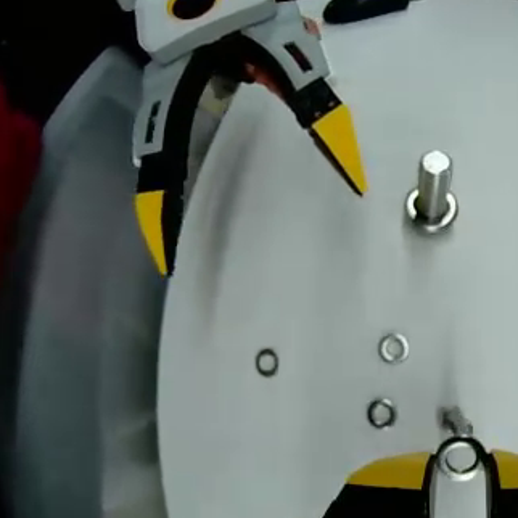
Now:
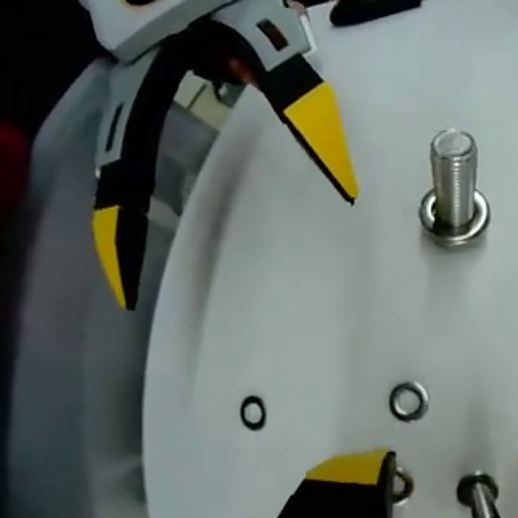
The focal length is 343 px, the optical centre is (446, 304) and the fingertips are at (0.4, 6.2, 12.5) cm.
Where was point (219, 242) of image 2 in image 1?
[229, 219]
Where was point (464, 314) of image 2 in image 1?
[436, 285]
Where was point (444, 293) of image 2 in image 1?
[421, 269]
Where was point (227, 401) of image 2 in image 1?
[244, 353]
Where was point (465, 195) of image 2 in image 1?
[441, 194]
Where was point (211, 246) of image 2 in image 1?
[221, 223]
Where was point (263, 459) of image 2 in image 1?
[273, 403]
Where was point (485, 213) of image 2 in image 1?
[454, 208]
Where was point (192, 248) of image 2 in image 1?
[203, 225]
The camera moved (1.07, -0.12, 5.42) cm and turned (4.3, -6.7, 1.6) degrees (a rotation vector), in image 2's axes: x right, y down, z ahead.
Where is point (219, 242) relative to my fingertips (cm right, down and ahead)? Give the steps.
Match in image 1: (229, 219)
Lens distortion: large, but it has little effect on this depth
Corrected for the turn = (229, 219) rotated by (-4.3, 6.7, -1.6) degrees = (282, 255)
Shift in x = 282 − 219 = 63 px
Pixels from centre = 282 − 446 = -164 px
Depth = (focal length × move right − pixels from centre × move ahead) ÷ shift = (343 × 1.07 − (-164) × 5.42) ÷ 63 = (367.01 − (-888.88)) ÷ 63 = 1255.89 ÷ 63 = 19.9 cm
Right of the camera ≈ -15.9 cm
Down from the camera ≈ -4.4 cm
From the fingertips = (right, down, depth) − fingertips = (-15.9, -4.4, 19.9) − (0.4, 6.2, 12.5) = (-16.3, -10.6, 7.4) cm
Between the fingers? no
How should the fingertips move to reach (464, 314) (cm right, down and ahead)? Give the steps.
Match in image 1: (436, 285)
Lens distortion: too large to triangulate
Depth by eye ≈ 17.4 cm
Right of the camera = (x − centre x) × depth ÷ focal length = (464 − 446) × 17.4 ÷ 343 = 0.9 cm
Down from the camera = (y − centre y) × depth ÷ focal length = (314 − 304) × 17.4 ÷ 343 = 0.5 cm
From the fingertips = (right, down, depth) − fingertips = (0.9, 0.5, 17.4) − (0.4, 6.2, 12.5) = (0.5, -5.7, 4.9) cm
Between the fingers? no
